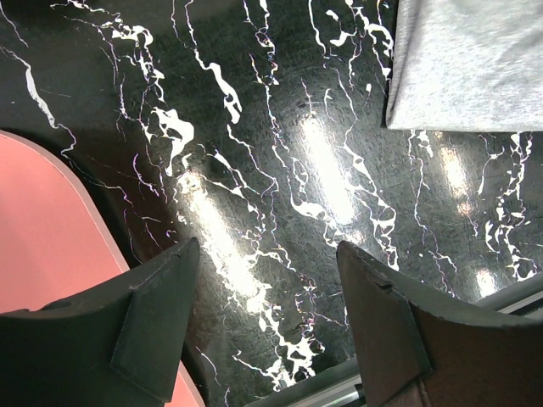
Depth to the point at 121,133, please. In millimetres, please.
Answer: About 279 millimetres.
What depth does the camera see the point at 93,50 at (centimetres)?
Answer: About 26.3 centimetres.
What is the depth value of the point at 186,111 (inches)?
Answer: About 11.1 inches.
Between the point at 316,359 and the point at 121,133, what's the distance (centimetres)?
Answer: About 29.5 centimetres.
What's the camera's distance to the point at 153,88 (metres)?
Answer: About 0.275 metres.
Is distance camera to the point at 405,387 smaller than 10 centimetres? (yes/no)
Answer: Yes.
